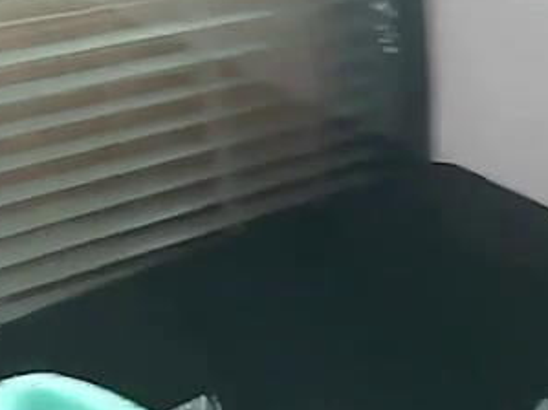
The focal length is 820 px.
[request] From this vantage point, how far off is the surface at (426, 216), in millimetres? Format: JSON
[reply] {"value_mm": 721}
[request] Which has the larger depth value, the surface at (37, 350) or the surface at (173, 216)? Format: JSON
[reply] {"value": "surface at (173, 216)"}
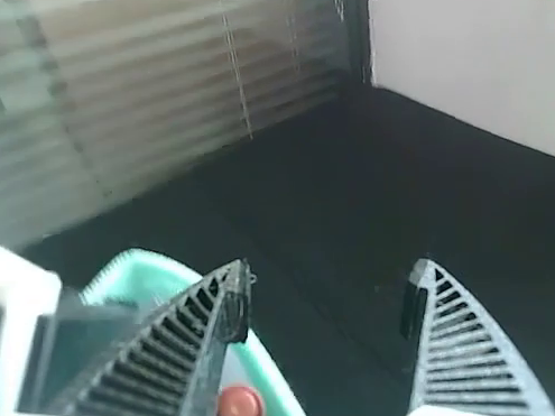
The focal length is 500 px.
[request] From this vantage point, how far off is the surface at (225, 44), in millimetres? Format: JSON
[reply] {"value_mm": 660}
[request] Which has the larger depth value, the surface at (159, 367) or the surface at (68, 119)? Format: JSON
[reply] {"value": "surface at (68, 119)"}
